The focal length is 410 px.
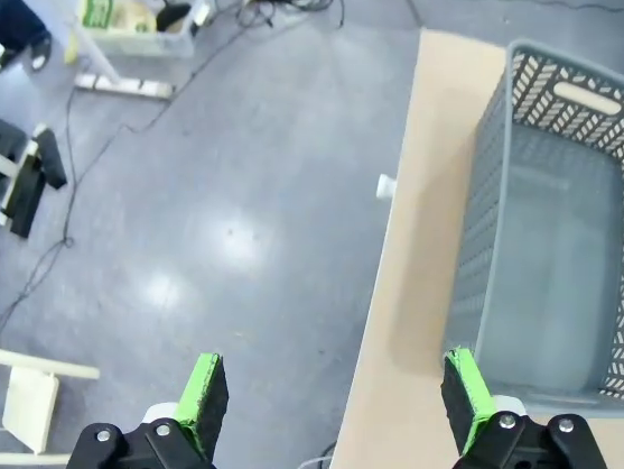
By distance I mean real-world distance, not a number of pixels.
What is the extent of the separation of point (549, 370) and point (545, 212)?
16.5cm

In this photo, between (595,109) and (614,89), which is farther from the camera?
(595,109)

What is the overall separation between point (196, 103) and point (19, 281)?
1007mm

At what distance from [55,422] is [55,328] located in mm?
360

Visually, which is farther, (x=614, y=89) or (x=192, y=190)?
(x=192, y=190)

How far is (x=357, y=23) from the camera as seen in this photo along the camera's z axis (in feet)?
4.870

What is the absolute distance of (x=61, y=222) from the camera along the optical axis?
1369 millimetres

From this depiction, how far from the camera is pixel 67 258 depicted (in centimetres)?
133.0

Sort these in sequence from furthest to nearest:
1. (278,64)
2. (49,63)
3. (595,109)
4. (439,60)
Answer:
(49,63)
(278,64)
(439,60)
(595,109)

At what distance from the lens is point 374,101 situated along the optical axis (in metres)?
1.382

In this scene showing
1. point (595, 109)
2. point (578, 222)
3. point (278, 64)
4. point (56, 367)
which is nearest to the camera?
point (595, 109)

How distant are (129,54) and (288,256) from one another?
3.769 ft

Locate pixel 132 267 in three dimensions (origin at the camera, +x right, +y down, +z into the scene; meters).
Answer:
(-0.614, 0.115, 1.300)

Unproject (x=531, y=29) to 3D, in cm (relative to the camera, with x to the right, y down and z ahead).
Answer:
(96.9, -90.5, 145.6)

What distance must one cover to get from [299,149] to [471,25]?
3.064ft

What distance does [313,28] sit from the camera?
1.490 meters

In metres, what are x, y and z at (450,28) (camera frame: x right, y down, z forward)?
(0.571, -0.850, 1.465)

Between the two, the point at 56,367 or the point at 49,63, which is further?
the point at 49,63

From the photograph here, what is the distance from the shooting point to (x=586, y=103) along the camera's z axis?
0.335m

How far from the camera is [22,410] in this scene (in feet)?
3.350

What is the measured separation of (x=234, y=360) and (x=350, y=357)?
0.354 m

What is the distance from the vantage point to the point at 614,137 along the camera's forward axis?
0.359 metres

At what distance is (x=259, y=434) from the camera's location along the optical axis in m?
1.143
